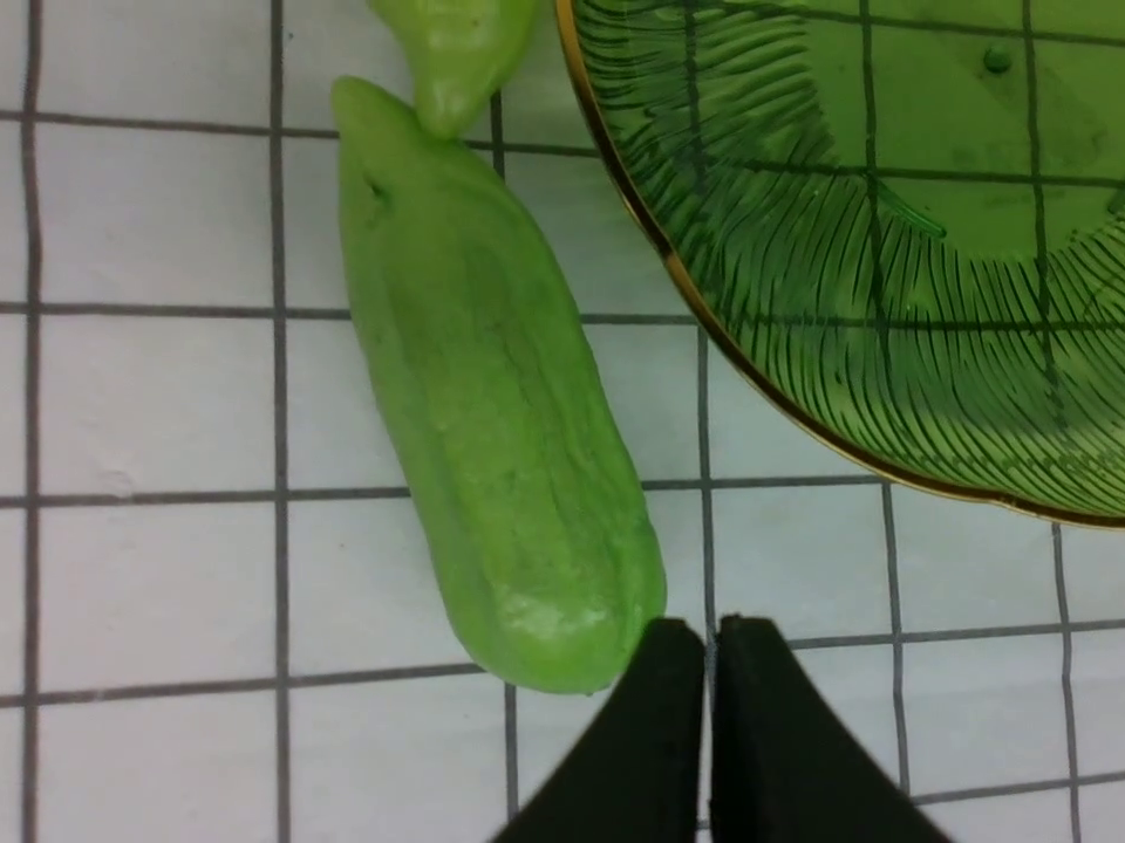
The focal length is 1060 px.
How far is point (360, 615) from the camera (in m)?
0.231
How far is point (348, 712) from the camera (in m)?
0.229
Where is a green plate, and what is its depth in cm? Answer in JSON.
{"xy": [1038, 224], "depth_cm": 28.6}
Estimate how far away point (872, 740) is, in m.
0.260
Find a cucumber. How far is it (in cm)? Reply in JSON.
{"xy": [517, 466], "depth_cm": 19.8}
